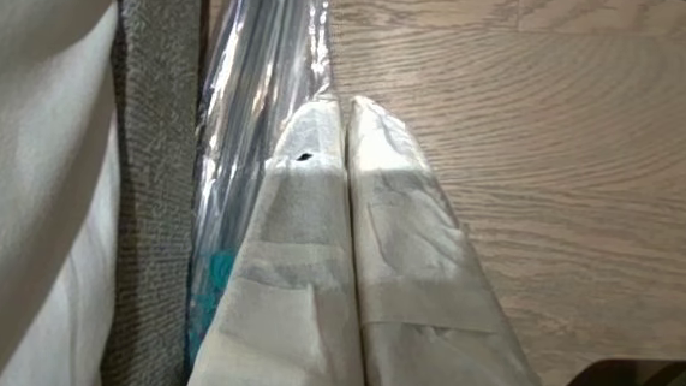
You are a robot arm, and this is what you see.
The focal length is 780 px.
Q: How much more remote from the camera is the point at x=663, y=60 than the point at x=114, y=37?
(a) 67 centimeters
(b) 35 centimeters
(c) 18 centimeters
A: (b) 35 centimeters
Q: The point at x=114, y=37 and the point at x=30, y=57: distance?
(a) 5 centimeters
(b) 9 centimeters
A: (b) 9 centimeters
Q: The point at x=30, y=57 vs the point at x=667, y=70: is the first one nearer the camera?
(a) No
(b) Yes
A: (b) Yes
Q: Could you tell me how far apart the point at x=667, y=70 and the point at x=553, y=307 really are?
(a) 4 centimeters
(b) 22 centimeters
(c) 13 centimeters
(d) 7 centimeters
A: (b) 22 centimeters
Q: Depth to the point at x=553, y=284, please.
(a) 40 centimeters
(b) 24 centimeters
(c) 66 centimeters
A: (c) 66 centimeters
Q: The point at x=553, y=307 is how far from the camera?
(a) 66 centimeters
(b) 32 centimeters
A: (a) 66 centimeters
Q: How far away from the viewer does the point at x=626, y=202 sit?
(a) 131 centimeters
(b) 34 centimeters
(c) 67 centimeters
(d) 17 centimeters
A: (c) 67 centimeters
